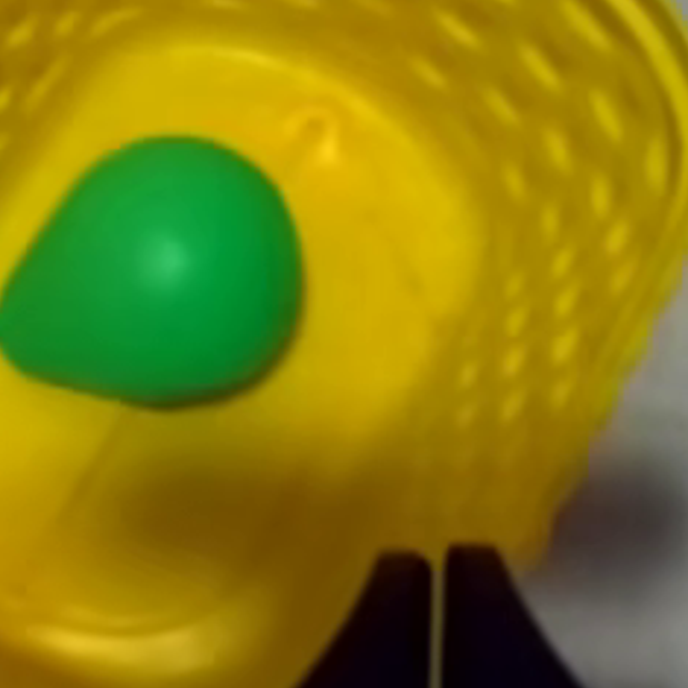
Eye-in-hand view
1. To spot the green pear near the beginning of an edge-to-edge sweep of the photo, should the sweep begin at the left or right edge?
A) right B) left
B
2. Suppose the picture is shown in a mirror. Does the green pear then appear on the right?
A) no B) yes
B
